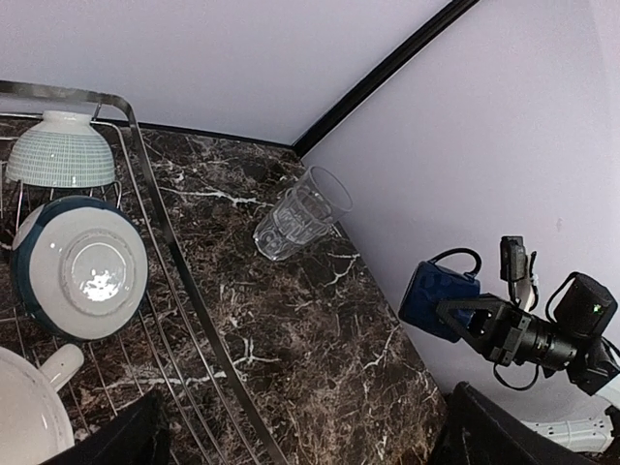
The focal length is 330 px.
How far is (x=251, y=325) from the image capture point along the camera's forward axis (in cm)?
40.2

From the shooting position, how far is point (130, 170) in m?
0.382

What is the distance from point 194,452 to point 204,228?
285 millimetres

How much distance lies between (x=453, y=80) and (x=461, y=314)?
0.528 m

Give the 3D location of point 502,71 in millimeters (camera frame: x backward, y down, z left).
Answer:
(-560, -346, -426)

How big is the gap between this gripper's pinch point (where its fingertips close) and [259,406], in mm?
288

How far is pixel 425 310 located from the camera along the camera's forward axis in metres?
0.384

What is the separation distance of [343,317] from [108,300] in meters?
0.415

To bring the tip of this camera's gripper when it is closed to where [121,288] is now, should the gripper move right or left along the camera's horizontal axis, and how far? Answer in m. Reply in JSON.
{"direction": "left", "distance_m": 0.126}

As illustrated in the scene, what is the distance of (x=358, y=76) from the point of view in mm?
703

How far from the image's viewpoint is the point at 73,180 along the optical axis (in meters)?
0.220

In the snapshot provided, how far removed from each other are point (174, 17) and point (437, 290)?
1.595 feet

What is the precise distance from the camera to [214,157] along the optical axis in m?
0.546

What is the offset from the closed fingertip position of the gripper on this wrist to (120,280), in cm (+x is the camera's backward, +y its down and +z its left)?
(-11.0, -2.2, 12.6)

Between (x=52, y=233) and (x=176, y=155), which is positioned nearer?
(x=52, y=233)

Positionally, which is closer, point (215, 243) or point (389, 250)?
point (215, 243)

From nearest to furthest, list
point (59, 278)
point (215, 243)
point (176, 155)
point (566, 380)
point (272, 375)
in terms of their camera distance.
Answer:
point (59, 278), point (272, 375), point (215, 243), point (176, 155), point (566, 380)

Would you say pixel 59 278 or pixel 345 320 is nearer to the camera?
pixel 59 278

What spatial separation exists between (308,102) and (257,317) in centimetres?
49.8

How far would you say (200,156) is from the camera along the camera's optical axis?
520mm

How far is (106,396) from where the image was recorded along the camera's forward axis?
0.233 metres

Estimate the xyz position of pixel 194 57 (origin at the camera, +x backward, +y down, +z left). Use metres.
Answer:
(-0.432, -0.263, 0.161)

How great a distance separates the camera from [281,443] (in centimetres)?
32.5

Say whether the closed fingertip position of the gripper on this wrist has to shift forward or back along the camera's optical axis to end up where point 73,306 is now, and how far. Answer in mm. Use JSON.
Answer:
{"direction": "forward", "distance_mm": 83}

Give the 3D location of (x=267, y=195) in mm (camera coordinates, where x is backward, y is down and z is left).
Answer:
(-596, -70, 61)

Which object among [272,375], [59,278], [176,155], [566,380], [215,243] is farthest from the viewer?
[566,380]

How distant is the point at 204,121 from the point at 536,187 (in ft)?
2.177
